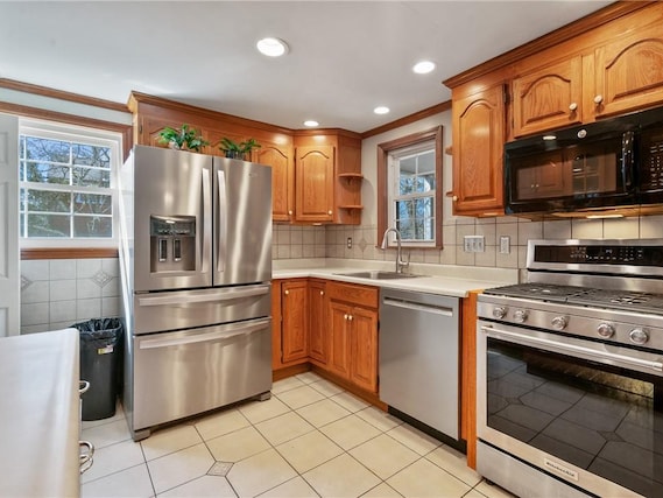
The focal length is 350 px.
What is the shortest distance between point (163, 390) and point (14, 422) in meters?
1.80

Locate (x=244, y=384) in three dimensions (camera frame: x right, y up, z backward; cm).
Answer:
(-63, -97, -256)

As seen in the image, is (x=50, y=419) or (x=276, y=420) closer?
(x=50, y=419)

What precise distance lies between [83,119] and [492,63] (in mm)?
2989

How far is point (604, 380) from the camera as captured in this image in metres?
1.36

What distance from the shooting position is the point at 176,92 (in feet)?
8.63

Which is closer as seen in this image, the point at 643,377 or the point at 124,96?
the point at 643,377

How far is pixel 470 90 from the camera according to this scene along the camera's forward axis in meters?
2.20

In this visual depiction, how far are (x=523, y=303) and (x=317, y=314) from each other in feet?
5.87

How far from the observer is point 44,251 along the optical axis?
106 inches

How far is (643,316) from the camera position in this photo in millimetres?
1255

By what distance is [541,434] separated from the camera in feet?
5.08

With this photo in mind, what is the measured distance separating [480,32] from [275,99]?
1526 mm

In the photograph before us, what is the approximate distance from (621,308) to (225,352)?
224 cm

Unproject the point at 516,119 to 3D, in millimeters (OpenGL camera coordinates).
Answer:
(1052, 733, -1956)

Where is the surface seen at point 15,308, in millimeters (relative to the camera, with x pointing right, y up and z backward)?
(-2020, -381, -2339)

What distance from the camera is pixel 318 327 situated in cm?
303

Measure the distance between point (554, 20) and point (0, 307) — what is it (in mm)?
3557

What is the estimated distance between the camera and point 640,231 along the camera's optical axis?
5.74ft

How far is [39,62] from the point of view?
7.38ft

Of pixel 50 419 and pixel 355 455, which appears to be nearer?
pixel 50 419

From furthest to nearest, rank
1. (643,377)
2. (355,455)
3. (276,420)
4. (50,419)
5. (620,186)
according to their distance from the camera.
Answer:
(276,420)
(355,455)
(620,186)
(643,377)
(50,419)

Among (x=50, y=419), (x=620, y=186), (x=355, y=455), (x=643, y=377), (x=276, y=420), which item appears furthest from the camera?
(x=276, y=420)
